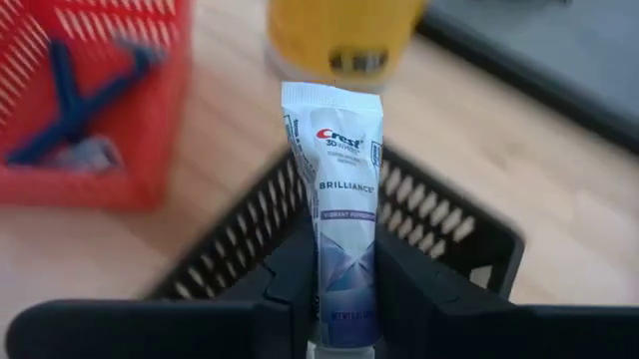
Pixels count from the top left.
### Please compare the small white Crest toothpaste tube @ (337,179) and pixel (262,134) and say which is nearer to the camera. Reply in plain English.
The nearer to the camera, of the small white Crest toothpaste tube @ (337,179) and pixel (262,134), is the small white Crest toothpaste tube @ (337,179).

### Compare the depth of pixel (515,126) and pixel (275,186); which is closer to the camera? Reply in plain English.
In the comparison between pixel (515,126) and pixel (275,186), the closer to the camera is pixel (275,186).

### Which one is more in the foreground, pixel (491,254) or pixel (48,45)? Reply in plain English.
Between pixel (491,254) and pixel (48,45), the lens is nearest to pixel (491,254).

### Are the camera and the black bin @ (438,229) more than 35 centimeters apart? Answer yes or no.
No

### depth from camera for pixel (199,178)
Reply in plain English.
By my estimate, pixel (199,178) is 19.9 centimeters from the camera.

### How much distance lies between the small white Crest toothpaste tube @ (337,179) and the black bin @ (438,229), point to point? Reply in plain English.
Measured in 3D, the distance from the small white Crest toothpaste tube @ (337,179) to the black bin @ (438,229) is 10.2 centimeters.

### Estimate the distance between the camera and pixel (492,64). Reply in plain English.
The depth of pixel (492,64) is 28.7 centimeters.

